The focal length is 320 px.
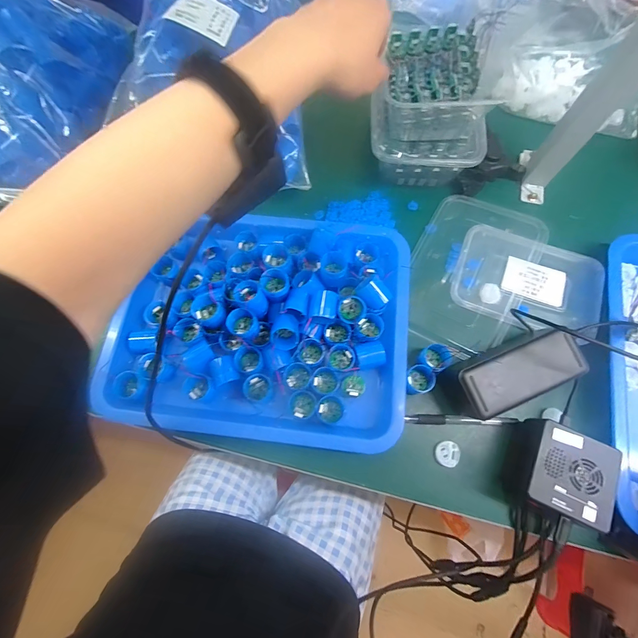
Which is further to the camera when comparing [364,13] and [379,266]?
[379,266]

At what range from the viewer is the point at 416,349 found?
378 millimetres

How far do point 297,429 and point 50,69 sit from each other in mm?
546

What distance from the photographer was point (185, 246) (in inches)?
15.81

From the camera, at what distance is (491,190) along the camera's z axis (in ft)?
1.46

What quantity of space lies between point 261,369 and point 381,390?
135mm

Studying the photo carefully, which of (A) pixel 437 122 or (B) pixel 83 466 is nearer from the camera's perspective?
(B) pixel 83 466

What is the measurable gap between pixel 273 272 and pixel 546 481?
33.2cm

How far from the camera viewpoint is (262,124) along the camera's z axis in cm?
19.3

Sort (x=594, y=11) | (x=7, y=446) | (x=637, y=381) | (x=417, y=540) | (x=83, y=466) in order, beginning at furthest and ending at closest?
(x=417, y=540), (x=594, y=11), (x=637, y=381), (x=83, y=466), (x=7, y=446)

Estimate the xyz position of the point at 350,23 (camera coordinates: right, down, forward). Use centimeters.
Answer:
(2.2, -20.3, 22.4)

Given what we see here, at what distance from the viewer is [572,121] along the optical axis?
36.9 cm

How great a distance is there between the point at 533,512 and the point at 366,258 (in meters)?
0.33

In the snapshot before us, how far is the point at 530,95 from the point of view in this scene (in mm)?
480

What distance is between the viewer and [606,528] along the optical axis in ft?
0.91

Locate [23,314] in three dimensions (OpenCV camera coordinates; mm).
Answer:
(-125, -2, 135)

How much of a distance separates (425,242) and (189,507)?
1.645 feet

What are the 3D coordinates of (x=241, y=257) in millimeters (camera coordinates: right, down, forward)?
(-97, -76, 402)

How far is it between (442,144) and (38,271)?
1.420 feet

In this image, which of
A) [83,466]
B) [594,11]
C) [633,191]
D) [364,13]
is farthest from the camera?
[633,191]

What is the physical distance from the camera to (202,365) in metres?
0.35

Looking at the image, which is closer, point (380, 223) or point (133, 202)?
point (133, 202)

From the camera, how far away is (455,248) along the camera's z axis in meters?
0.42
